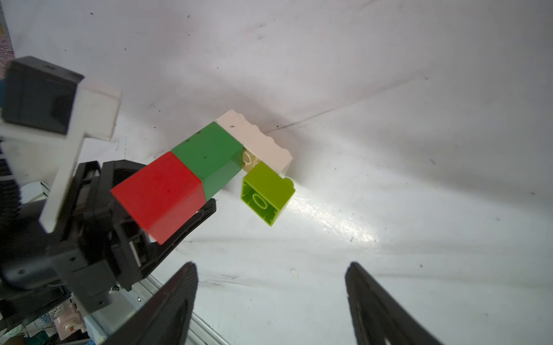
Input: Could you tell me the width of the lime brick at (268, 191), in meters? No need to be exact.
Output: roughly 0.03 m
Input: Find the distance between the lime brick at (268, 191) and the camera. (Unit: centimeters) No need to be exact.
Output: roughly 13 cm
